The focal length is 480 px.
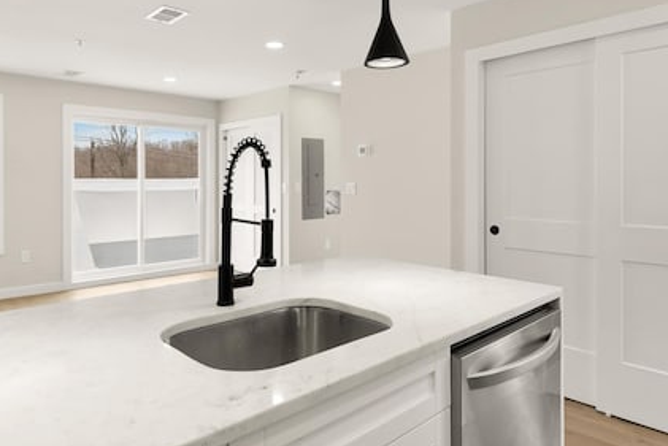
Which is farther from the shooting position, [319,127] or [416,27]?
[319,127]

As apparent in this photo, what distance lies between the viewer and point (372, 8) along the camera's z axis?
3.22 metres

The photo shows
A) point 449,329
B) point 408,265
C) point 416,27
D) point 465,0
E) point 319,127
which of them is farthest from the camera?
point 319,127

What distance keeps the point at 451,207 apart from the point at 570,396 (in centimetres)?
131

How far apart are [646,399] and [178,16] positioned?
3652mm

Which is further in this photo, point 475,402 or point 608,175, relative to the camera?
point 608,175

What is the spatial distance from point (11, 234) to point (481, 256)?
4758mm

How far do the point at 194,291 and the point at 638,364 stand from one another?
2.36 m

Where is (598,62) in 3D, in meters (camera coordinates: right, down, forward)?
(1.45, -0.88, 2.66)

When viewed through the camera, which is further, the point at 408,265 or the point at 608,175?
the point at 608,175

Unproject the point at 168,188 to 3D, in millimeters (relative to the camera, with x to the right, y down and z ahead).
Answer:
(-2225, -476, 6382)

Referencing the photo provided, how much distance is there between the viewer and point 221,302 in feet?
4.64

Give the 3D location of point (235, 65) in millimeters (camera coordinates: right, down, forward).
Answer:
(-991, -1579, 4710)

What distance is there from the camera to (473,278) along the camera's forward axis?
1.83m

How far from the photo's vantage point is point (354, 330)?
57.8 inches

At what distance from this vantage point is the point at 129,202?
19.8 feet

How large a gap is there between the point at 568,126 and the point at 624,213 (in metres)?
0.58

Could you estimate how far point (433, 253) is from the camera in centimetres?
439

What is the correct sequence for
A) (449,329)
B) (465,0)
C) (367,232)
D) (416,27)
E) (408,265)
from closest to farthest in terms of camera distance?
(449,329), (408,265), (465,0), (416,27), (367,232)

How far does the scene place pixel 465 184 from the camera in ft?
10.7

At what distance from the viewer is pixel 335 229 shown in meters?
6.34

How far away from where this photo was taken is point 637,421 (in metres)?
2.66

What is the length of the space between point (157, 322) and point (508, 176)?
249 centimetres
